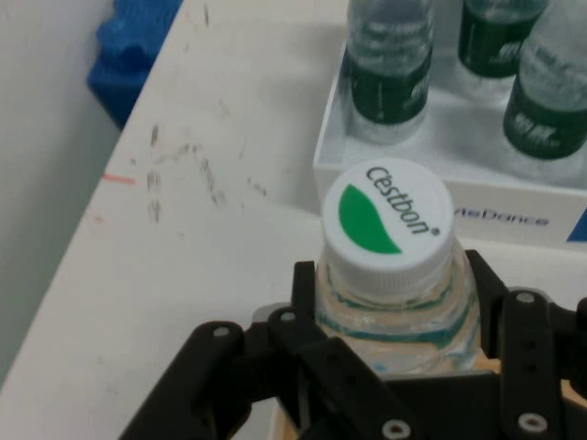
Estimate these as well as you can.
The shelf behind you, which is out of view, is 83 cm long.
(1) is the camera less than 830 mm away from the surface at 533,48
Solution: yes
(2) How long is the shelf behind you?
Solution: The shelf behind me is 83 cm long.
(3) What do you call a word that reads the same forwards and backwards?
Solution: A palindrome
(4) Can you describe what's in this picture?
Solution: A black gripper is around a clear bottle with a white cap above a scuffed white surface, with more green-labelled bottles in a white tray behind it and a blue object off to the side.
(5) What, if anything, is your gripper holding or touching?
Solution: My gripper is holding a clear plastic bottle.
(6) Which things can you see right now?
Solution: I can see several plastic bottles, a white box or tray, a white surface, a blue object and black gripper fingers.
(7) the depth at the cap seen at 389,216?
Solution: 142 mm
